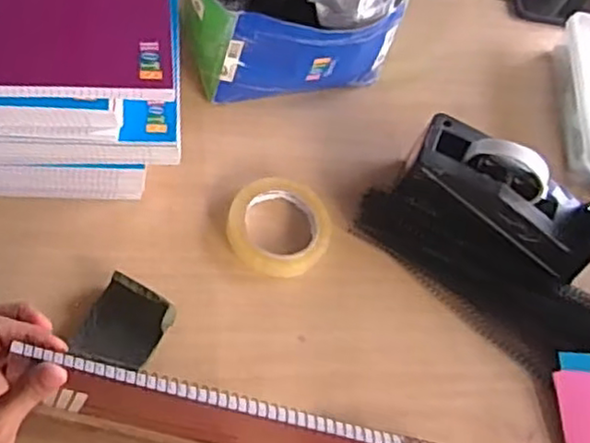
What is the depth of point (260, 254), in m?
0.685
